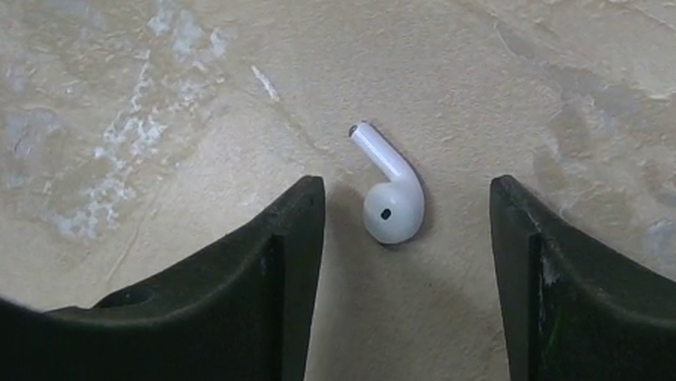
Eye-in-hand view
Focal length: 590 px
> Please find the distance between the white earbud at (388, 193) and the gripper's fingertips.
0.6 centimeters
